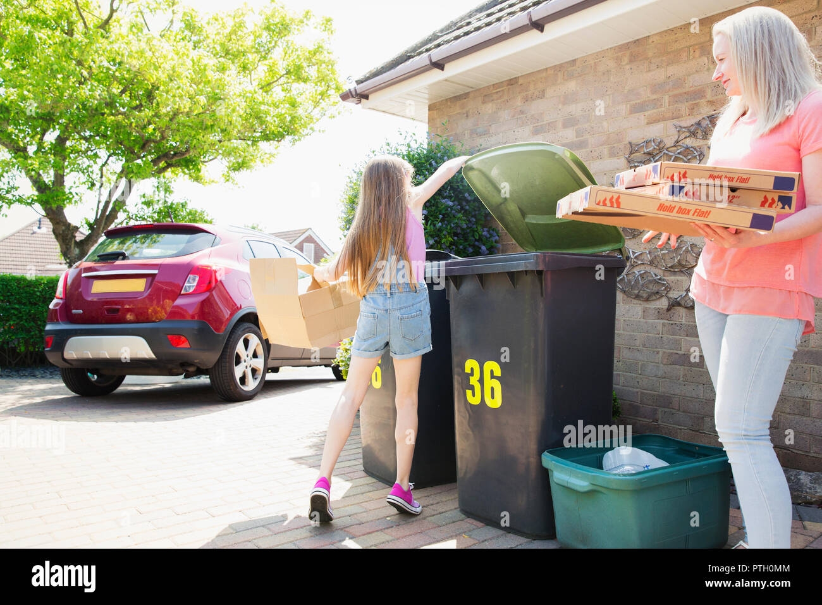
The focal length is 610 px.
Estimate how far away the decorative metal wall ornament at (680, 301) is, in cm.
429.3
